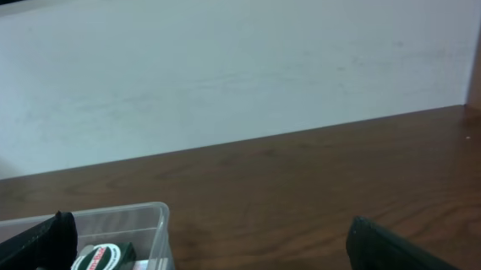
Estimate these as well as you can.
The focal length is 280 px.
the container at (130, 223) left-right relation to gripper:
left
measured depth of the container (centimetres):
32
